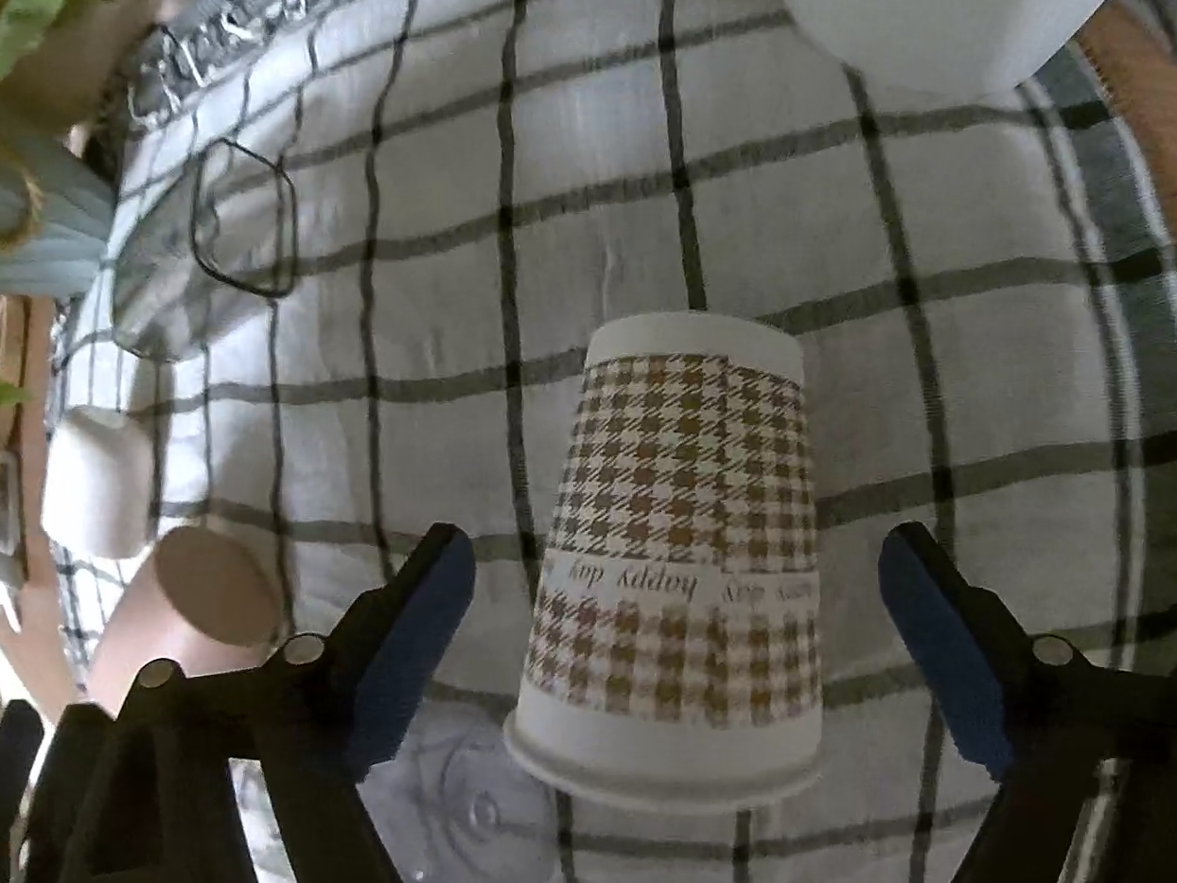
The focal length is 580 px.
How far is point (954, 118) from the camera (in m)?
0.158
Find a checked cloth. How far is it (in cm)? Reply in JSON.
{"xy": [950, 290], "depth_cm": 15.2}
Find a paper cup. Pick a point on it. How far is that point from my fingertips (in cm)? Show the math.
Where the fingertips would meet: at (677, 531), depth ~ 12.9 cm
Paper cup: at (680, 555), depth ~ 10.1 cm
Ahead = object depth - fingertip depth = 10.1 - 12.9 = -2.8 cm
Right of the fingertips ~ 0.0 cm
Down from the fingertips ~ -0.3 cm
Distance = sqrt(ahead**2 + right**2 + down**2) = sqrt((-2.8)**2 + 0.0**2 + (-0.3)**2) = 2.8 cm
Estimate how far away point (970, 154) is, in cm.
15.6
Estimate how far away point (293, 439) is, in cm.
19.5
